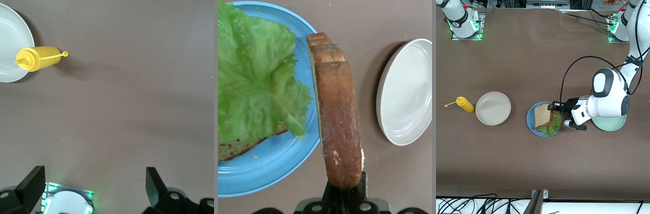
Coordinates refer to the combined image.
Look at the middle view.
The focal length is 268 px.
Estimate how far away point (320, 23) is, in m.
0.344
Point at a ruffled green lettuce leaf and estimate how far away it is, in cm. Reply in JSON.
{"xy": [230, 79], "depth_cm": 19.6}
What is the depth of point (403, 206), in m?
0.612
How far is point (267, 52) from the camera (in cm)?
19.7
